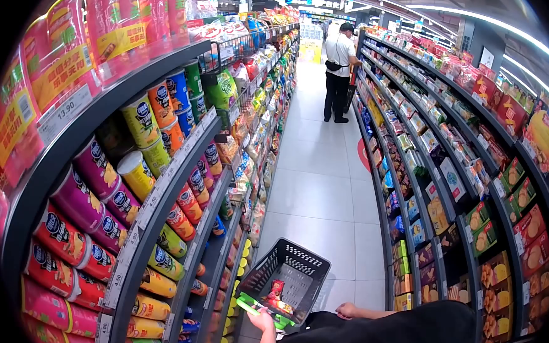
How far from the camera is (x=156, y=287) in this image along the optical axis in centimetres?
37.7

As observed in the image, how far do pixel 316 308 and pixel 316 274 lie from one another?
1.034ft

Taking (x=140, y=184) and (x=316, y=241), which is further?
(x=316, y=241)

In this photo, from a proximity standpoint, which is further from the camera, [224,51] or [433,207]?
[433,207]

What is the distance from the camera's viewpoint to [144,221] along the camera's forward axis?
33.7 centimetres

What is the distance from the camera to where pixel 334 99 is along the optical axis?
278.4 centimetres

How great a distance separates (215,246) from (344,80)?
8.656ft

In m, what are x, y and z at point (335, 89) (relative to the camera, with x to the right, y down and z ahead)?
(0.920, -1.267, 2.678)

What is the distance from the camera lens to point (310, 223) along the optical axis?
174.0 centimetres

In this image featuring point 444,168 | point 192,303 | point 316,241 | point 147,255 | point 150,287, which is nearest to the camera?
point 147,255

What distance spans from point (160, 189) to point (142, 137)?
128mm

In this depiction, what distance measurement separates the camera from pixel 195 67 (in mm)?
473

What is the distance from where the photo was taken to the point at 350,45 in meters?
2.041

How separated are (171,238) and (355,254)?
5.228 feet

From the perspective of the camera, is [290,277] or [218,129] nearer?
[218,129]

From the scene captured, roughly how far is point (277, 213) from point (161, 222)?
1.450 metres

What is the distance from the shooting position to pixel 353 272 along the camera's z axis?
1423 mm

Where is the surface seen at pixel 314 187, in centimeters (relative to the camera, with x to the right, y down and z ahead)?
(41.9, 16.1, 198.0)

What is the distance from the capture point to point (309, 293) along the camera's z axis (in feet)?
3.944

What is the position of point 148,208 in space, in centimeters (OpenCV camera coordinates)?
(-27.8, 7.8, 35.2)

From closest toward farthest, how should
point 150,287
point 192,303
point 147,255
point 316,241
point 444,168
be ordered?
1. point 147,255
2. point 150,287
3. point 192,303
4. point 444,168
5. point 316,241

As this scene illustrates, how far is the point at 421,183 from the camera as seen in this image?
4.224ft

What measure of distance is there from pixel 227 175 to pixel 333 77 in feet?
7.748
